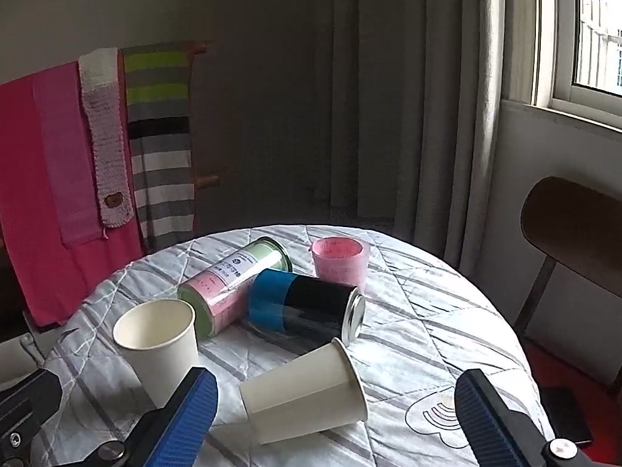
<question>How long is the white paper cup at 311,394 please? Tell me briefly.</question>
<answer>The maximum extent of the white paper cup at 311,394 is roughly 8.7 cm.</answer>
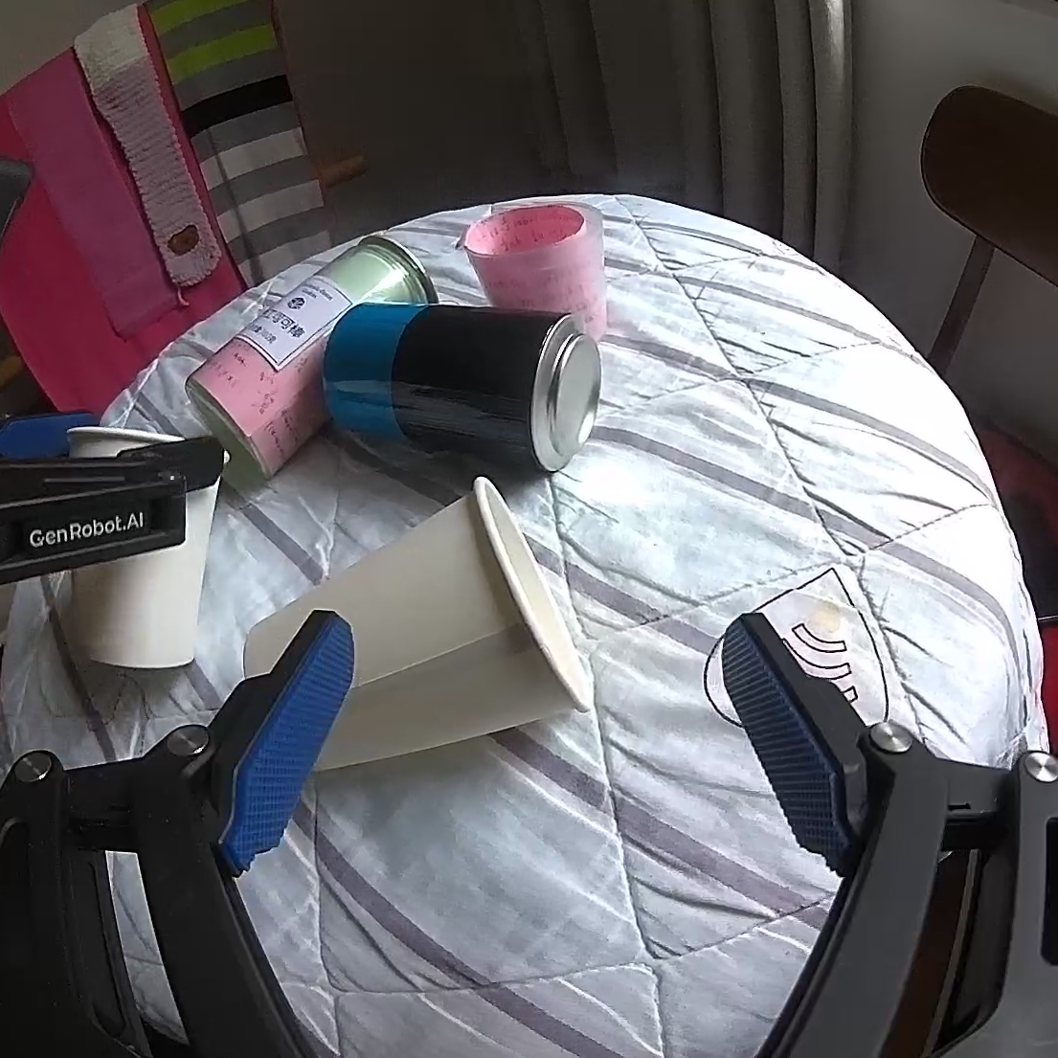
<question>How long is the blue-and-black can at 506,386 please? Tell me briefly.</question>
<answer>The maximum extent of the blue-and-black can at 506,386 is roughly 12.5 cm.</answer>
